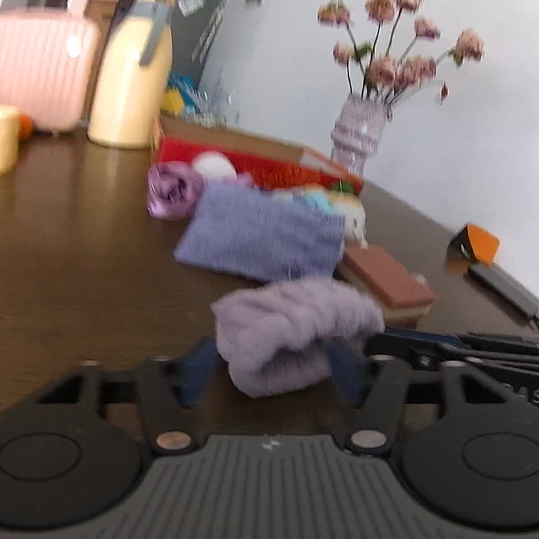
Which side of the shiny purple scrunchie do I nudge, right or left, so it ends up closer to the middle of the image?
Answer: left
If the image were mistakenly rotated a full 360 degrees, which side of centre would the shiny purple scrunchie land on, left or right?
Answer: left
